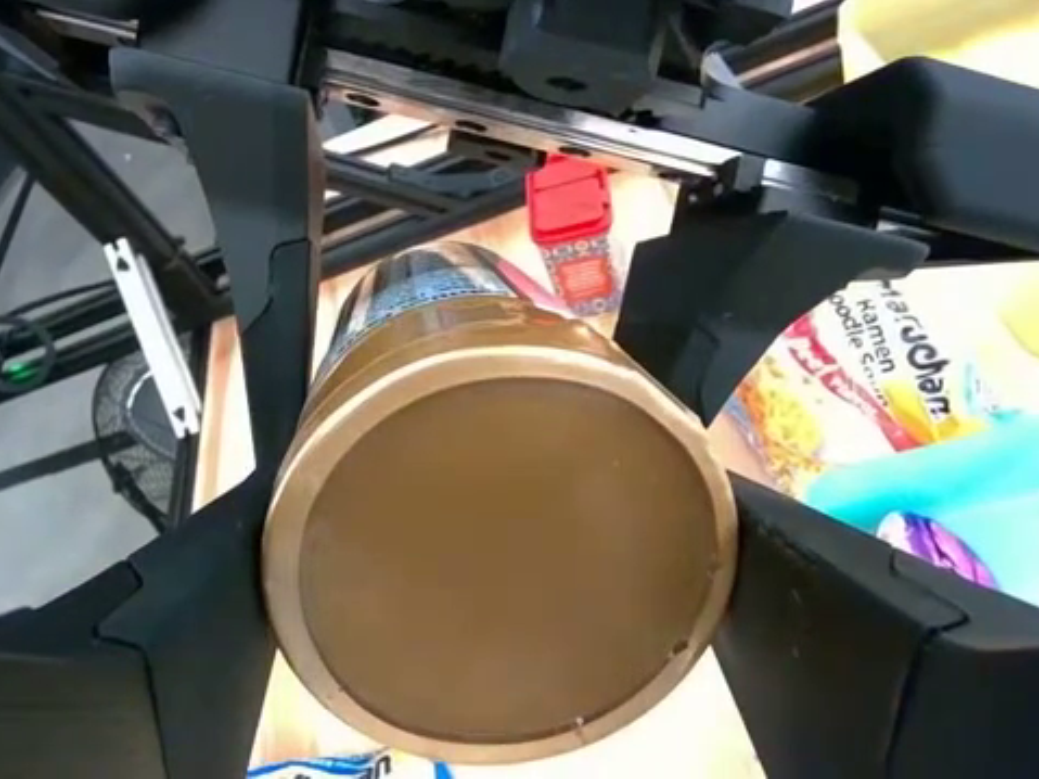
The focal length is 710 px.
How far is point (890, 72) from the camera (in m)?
0.12
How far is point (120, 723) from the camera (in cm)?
5.4
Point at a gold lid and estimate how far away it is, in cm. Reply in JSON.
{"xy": [504, 526], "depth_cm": 8.5}
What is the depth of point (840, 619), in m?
0.07
